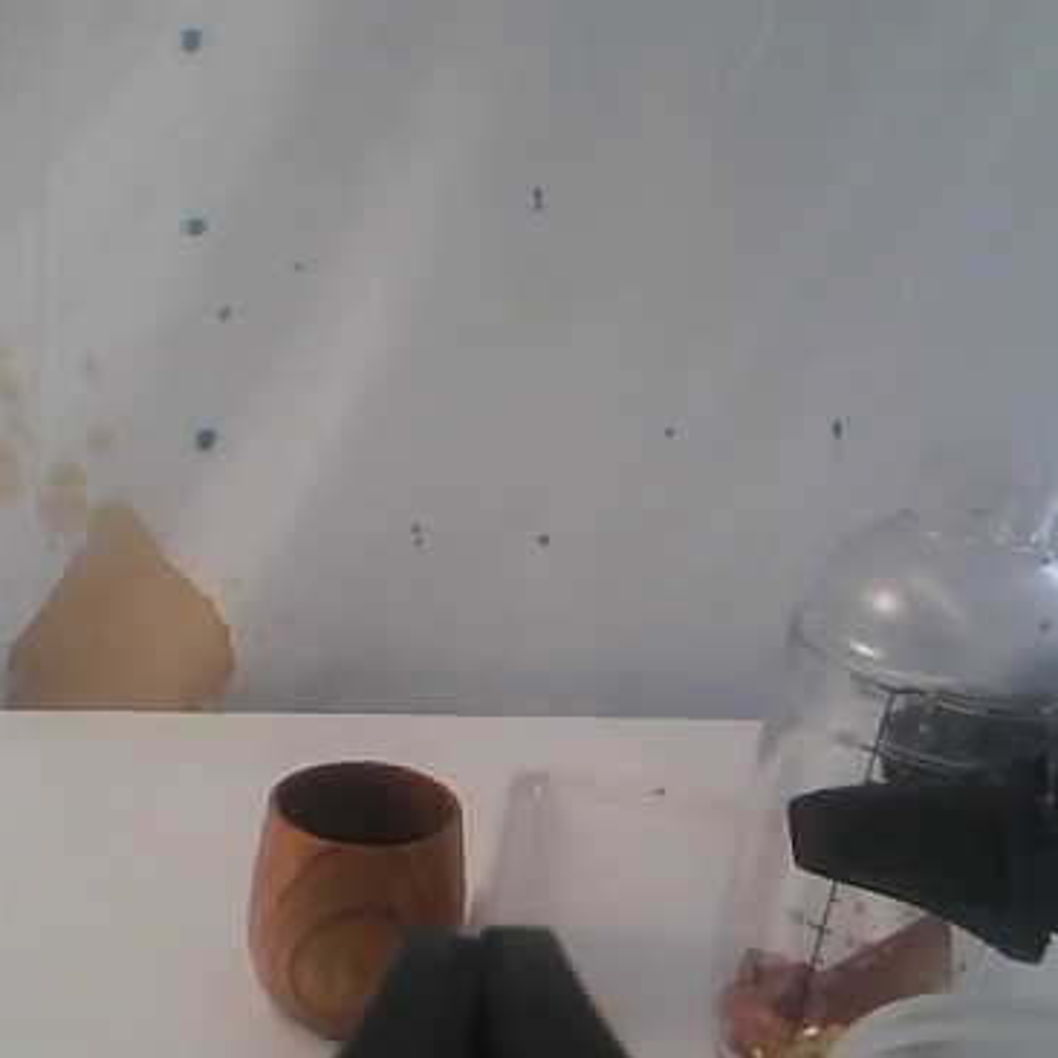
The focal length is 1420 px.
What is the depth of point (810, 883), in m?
0.378
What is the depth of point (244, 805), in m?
0.553
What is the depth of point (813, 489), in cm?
66.0
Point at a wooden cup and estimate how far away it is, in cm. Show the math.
Location: (362, 894)
Opposite edges: (250, 900), (463, 900)
Size in pixels = 463 - 250 = 213 px
Physical size: about 6.2 cm
Distance from the camera = focal length * physical size / size in pixels = 1420 * 6.2 / 213 = 41.3 cm
